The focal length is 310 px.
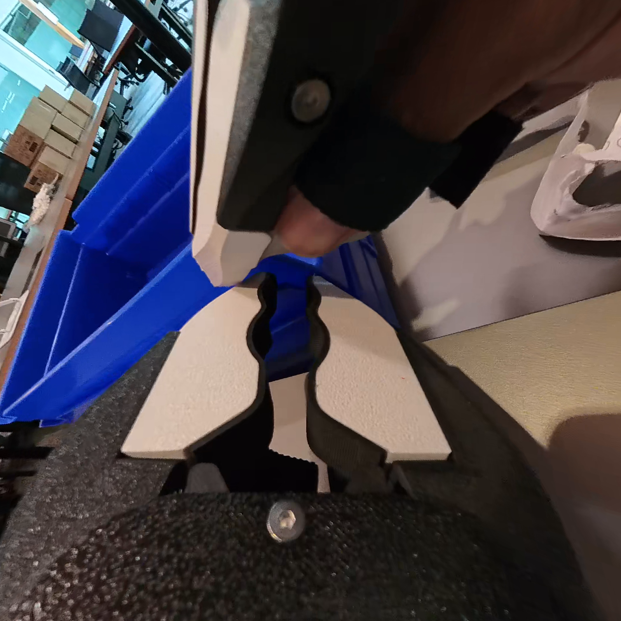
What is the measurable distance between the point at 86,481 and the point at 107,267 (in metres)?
0.36

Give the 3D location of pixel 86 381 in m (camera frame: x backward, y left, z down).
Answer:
(-0.195, 0.148, 0.046)

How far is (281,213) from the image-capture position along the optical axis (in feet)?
0.25

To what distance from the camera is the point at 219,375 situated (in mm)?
78

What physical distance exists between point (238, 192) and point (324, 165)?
19mm

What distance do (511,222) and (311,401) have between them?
0.21 metres

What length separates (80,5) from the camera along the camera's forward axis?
4.67m

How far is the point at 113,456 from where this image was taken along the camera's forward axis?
0.194 feet

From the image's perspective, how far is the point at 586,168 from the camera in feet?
0.61

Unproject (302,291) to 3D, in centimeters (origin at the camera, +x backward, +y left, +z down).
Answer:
(-14.0, 0.5, -0.9)

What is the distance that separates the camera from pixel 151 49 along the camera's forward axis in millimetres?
3278

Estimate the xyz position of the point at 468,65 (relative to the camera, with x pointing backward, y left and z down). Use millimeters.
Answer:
(-54, -26, -41)

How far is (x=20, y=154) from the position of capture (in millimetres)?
1803

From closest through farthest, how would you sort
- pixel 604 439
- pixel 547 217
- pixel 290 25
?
pixel 290 25
pixel 604 439
pixel 547 217

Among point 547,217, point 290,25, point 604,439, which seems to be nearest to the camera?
point 290,25

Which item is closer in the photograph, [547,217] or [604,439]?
[604,439]

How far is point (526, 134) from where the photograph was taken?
23.3 cm

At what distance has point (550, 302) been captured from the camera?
0.635 ft

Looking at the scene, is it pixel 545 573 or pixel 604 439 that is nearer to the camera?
pixel 545 573

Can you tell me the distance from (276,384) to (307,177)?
0.475 ft

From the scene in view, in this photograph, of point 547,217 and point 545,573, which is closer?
point 545,573

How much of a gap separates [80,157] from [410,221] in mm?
2061
